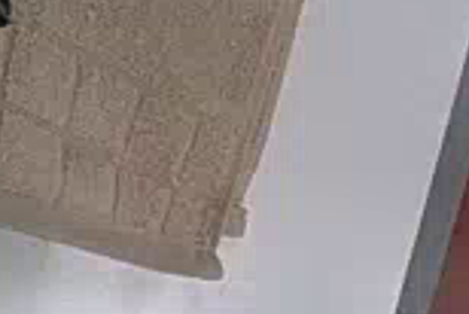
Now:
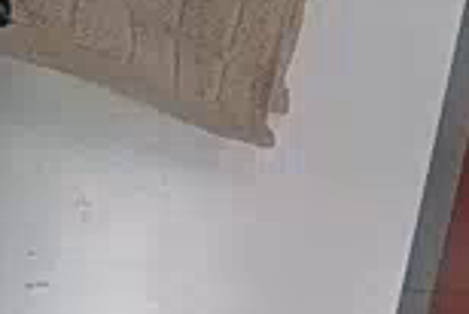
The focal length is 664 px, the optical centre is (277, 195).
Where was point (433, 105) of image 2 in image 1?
[430, 144]
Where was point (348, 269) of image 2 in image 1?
out of view
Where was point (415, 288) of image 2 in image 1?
[410, 312]
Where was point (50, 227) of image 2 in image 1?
[3, 267]
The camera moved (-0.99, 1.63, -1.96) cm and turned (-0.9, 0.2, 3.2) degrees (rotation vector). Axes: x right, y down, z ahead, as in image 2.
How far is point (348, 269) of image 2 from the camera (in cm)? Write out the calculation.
Match in image 1: out of view, so can't triangulate
Depth by eye ≈ 41.8 cm
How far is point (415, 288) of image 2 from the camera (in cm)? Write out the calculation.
Match in image 1: (410, 312)
Lens distortion: small
Corrected for the turn = (410, 312) rotated by (0.9, -0.2, -3.2) degrees = (413, 294)
Disparity in y = 294 − 288 = 6 px, too small to triangulate
Depth by eye ≈ 203.0 cm
